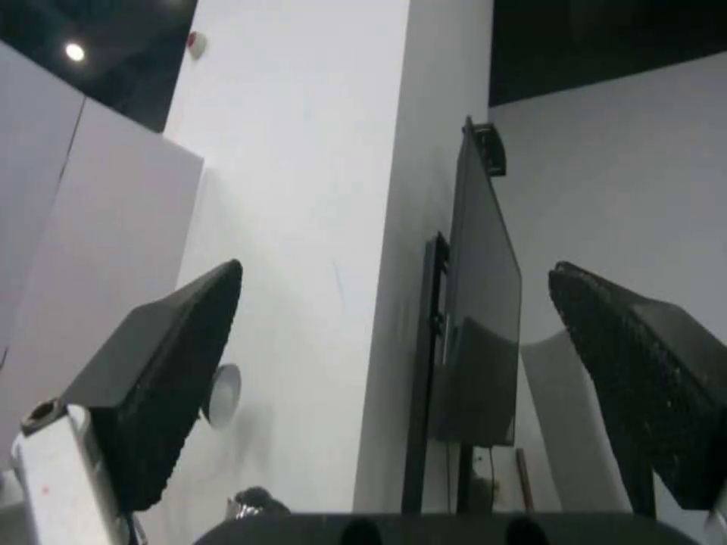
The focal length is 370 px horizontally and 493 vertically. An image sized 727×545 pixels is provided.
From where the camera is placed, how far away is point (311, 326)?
1.02 meters

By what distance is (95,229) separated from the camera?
1.20 m

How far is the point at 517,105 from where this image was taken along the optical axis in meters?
3.42

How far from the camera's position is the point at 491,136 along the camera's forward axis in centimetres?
117.3

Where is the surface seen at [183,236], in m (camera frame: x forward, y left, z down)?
(1.382, 0.681, -0.097)

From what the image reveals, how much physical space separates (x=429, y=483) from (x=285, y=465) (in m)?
0.47

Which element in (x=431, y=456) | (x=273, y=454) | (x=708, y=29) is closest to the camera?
(x=273, y=454)

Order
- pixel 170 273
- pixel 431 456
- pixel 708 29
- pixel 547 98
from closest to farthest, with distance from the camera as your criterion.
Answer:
pixel 431 456, pixel 170 273, pixel 708 29, pixel 547 98

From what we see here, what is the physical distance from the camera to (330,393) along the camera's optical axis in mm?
945

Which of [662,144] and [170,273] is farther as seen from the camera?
[662,144]

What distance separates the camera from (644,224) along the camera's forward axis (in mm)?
2721

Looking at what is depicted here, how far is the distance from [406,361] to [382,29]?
76.7 centimetres

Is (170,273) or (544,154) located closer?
(170,273)

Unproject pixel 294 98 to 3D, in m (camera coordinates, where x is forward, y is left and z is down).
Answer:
(1.270, 0.241, -0.449)

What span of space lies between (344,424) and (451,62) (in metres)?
1.11

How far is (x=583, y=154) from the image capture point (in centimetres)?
304.0

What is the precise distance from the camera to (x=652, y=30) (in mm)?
2678

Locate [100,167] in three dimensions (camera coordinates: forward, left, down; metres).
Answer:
(1.217, 0.880, -0.258)

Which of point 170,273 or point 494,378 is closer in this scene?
point 494,378

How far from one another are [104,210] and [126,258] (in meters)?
0.14

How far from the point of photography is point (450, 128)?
1.41 metres

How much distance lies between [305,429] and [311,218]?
45.5 centimetres

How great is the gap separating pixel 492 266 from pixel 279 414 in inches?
27.16
